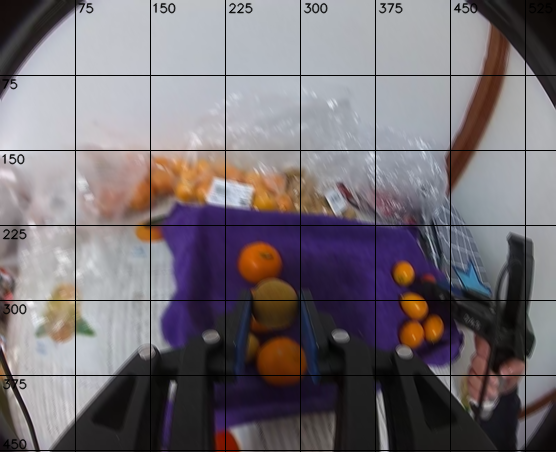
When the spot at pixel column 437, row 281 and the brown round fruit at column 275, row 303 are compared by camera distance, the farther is the spot at pixel column 437, row 281.
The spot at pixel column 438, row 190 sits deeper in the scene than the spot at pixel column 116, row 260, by 10 cm.
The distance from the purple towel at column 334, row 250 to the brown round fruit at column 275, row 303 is 19 cm.
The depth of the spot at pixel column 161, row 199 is 27 cm.
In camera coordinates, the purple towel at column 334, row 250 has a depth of 28 cm.
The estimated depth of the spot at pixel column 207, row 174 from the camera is 27 cm.
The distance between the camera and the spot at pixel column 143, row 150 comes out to 27 cm.
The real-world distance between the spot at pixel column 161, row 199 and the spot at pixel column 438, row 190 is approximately 45 cm.
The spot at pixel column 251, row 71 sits 25 cm from the camera.
